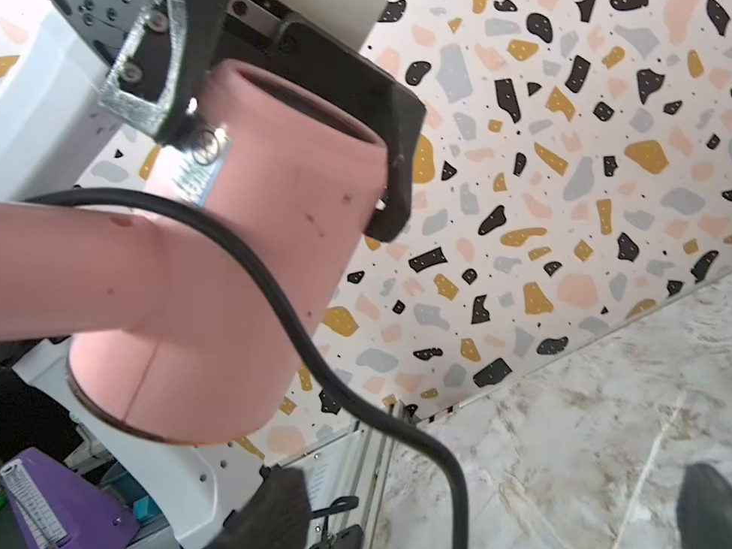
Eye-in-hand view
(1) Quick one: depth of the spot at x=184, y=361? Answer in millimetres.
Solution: roughly 192 millimetres
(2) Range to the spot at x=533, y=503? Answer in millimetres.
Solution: roughly 490 millimetres
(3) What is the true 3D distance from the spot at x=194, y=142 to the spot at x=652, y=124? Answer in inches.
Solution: roughly 25 inches
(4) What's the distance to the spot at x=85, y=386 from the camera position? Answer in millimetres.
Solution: roughly 202 millimetres
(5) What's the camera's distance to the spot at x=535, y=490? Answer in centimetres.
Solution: roughly 50 centimetres
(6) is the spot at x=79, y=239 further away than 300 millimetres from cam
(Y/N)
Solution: N
